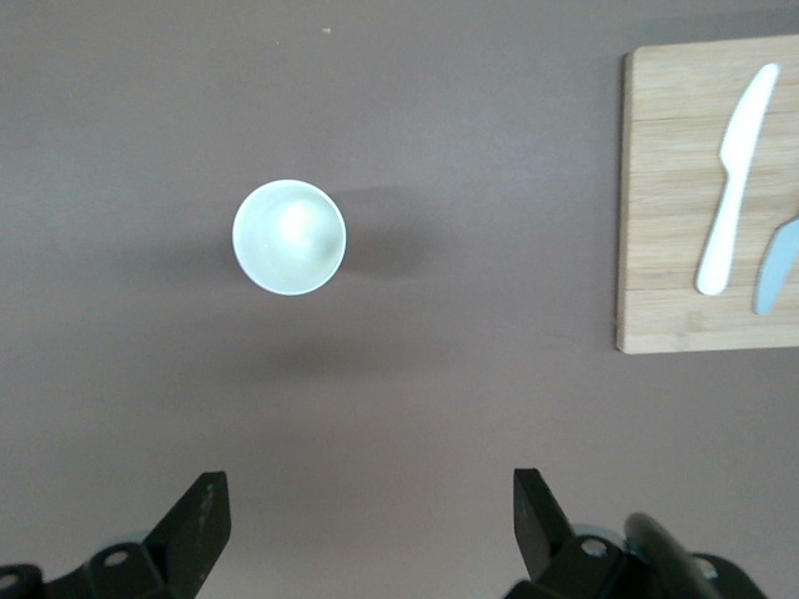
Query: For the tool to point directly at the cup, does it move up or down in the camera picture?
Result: Up.
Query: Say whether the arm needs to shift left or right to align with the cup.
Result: Left.
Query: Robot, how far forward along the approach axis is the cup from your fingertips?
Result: 24.4 centimeters.
